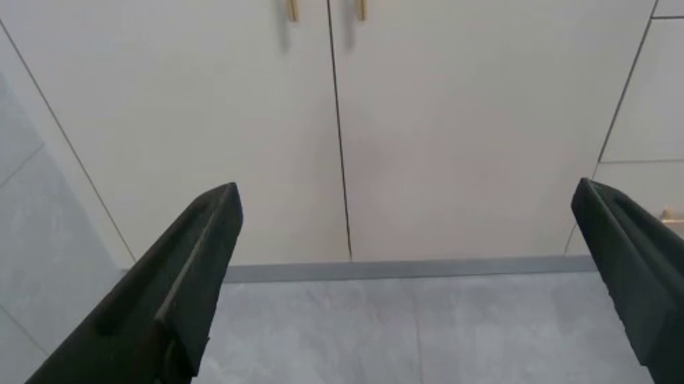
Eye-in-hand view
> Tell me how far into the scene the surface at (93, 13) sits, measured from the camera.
Its depth is about 54.8 cm.
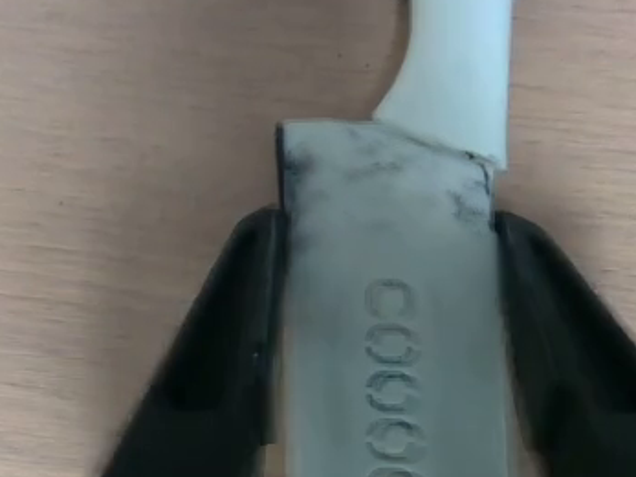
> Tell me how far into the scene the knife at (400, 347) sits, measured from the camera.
Its depth is about 12.6 cm.
